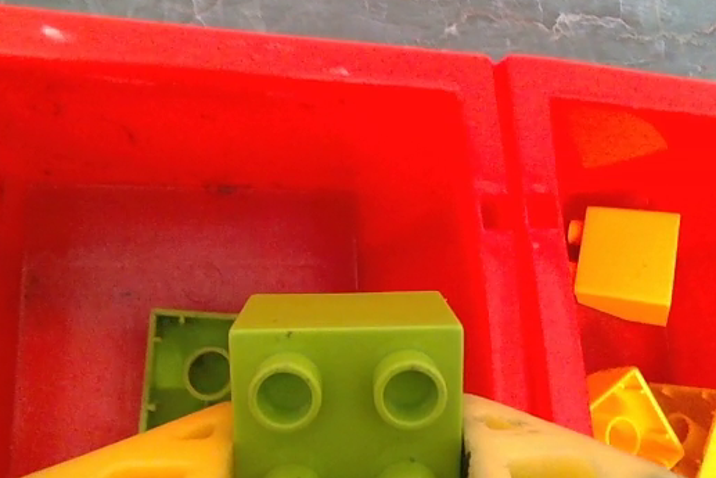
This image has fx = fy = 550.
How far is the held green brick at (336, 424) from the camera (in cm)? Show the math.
True size ≈ 3.1 cm
Endpoints: (234, 425), (461, 423)
Apparent size = √((461 − 234)² + (425 − 423)²) = 227 px
Depth = focal length × true size / apparent size = 550 × 3.1 / 227 = 7.5 cm
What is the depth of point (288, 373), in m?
0.074
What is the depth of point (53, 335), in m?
0.149
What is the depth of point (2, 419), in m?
0.136
